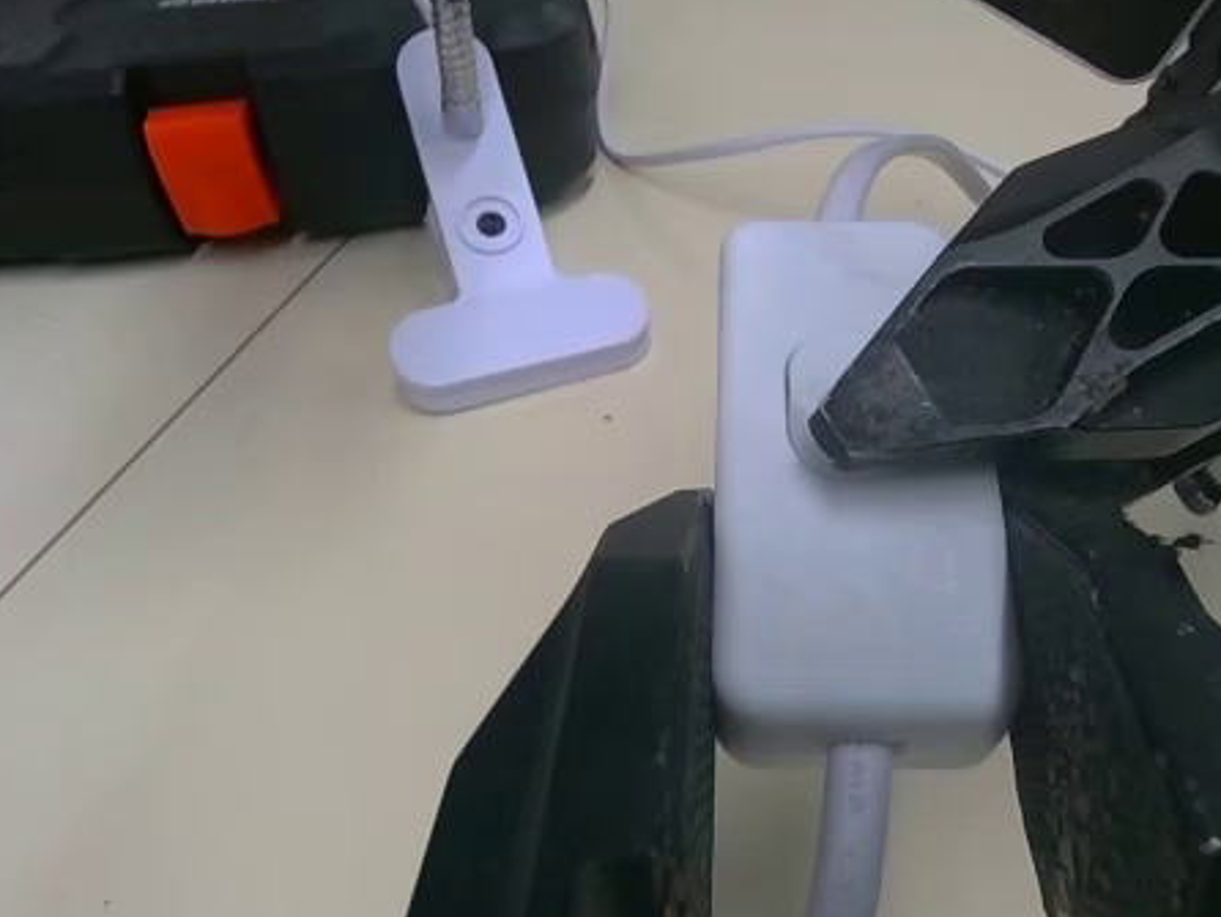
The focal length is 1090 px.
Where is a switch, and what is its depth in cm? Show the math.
Pixel: (858, 521)
Edge pixels: (718, 495), (997, 495)
Size in the image = 997 - 718 = 279 px
True size ~ 2.2 cm
Distance from the camera = focal length * true size / size in the image = 1090 * 2.2 / 279 = 8.6 cm
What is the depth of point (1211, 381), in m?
0.093
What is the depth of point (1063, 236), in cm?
9.3
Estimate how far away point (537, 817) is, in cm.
6.2
